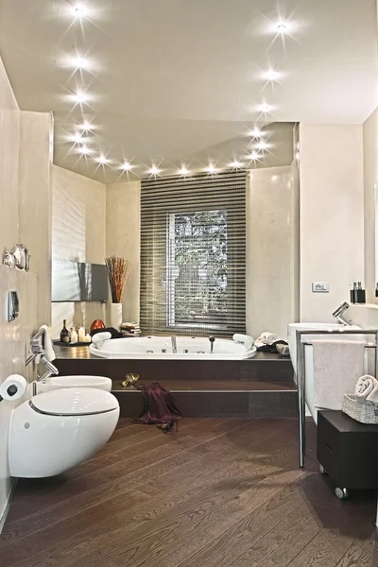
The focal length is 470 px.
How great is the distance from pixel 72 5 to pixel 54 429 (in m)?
2.32

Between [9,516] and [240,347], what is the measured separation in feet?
11.0

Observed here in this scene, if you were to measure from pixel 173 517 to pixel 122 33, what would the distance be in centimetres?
276

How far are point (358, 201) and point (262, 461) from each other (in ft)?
8.50

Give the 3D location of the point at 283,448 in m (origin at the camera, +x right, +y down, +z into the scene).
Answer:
(0.65, 1.12, 3.19)

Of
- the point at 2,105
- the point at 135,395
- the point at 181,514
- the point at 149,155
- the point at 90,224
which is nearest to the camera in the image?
the point at 181,514

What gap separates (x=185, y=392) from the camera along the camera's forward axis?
13.0ft

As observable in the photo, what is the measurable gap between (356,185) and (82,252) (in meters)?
3.76

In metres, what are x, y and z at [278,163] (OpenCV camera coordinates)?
(1.13, -1.51, 5.92)

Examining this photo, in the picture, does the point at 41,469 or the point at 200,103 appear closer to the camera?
the point at 41,469

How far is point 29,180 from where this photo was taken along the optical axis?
13.8 feet

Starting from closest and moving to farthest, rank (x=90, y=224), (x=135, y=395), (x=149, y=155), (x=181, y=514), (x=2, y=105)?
(x=181, y=514)
(x=2, y=105)
(x=135, y=395)
(x=149, y=155)
(x=90, y=224)

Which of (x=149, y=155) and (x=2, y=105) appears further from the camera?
(x=149, y=155)

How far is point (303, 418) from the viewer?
114 inches

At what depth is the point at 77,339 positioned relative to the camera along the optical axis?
18.7ft

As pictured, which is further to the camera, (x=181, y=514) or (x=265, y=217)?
(x=265, y=217)

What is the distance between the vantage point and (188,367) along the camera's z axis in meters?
4.42

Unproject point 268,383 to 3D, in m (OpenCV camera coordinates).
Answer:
(0.73, 0.91, 4.27)

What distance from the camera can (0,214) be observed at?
10.6 ft

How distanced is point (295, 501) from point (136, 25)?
282 cm

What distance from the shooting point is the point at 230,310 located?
6.16 meters

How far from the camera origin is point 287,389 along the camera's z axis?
402 centimetres

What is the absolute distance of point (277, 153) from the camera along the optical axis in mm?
5531
